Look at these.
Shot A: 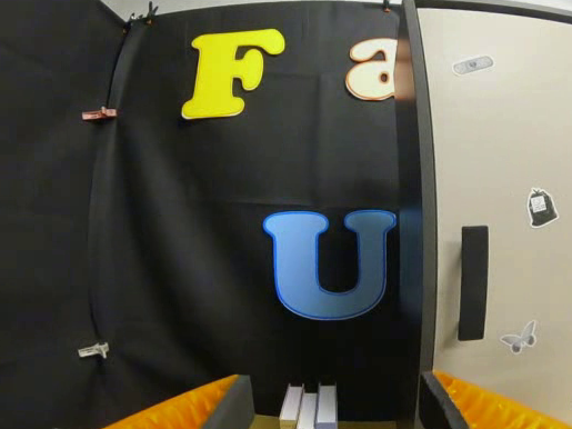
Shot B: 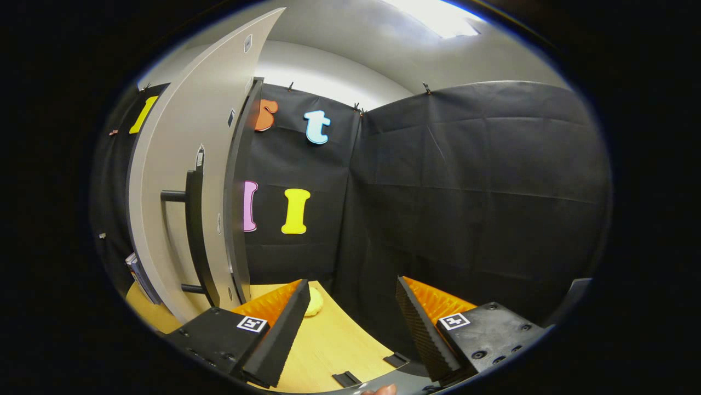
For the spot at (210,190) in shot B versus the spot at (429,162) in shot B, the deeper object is the spot at (429,162) in shot B.
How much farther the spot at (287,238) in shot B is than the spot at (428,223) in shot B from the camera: 263mm.
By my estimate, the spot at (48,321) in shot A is 687mm from the camera.
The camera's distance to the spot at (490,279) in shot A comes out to 364mm.
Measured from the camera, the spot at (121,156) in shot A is 927mm away.
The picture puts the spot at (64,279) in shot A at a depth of 769mm.
